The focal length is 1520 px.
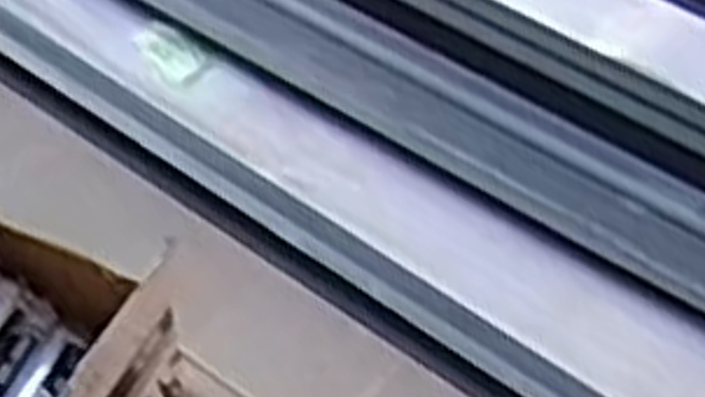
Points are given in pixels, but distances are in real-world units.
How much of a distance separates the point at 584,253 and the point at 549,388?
7.19 inches

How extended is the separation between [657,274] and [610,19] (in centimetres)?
38.3

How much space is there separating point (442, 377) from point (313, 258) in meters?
0.201

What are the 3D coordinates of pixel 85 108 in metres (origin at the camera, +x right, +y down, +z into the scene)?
(-0.334, -0.112, 1.917)

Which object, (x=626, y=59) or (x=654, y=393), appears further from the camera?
(x=626, y=59)

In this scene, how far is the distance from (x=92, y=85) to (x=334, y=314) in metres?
0.455

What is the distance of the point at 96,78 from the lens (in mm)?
1938

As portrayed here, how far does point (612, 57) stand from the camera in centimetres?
189.1

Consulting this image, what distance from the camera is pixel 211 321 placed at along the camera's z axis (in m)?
1.779

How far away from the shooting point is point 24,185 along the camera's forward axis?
191.8 cm

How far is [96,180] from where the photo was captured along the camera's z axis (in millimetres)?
1881

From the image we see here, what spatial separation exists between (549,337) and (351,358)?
231 mm

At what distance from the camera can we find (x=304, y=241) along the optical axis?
5.746 ft

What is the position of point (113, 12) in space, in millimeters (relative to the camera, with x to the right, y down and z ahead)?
(-312, -241, 2006)

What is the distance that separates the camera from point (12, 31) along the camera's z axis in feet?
6.543

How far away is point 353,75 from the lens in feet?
6.179

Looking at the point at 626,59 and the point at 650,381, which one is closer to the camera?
the point at 650,381

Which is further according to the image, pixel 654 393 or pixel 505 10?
pixel 505 10

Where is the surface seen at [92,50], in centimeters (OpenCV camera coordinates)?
(-33.5, -19.0, 197.6)

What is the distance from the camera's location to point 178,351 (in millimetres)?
1656

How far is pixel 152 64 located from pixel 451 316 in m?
0.552
